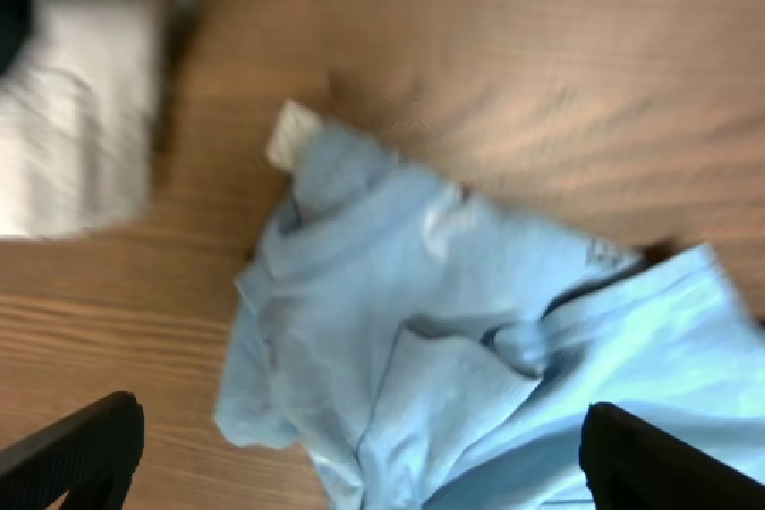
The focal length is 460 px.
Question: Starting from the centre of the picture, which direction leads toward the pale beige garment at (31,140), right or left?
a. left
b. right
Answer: a

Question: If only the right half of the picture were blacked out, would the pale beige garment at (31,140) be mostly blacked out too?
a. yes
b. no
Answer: b

